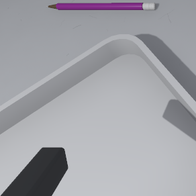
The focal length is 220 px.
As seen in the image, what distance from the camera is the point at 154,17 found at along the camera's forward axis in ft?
0.781

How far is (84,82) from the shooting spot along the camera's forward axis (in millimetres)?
235

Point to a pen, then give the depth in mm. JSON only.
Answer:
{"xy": [104, 6], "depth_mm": 268}

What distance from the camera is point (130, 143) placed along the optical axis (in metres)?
0.185

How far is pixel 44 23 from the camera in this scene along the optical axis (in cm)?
30.8

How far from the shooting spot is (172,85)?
0.538 ft

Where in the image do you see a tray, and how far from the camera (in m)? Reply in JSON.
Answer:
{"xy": [106, 146], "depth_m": 0.195}
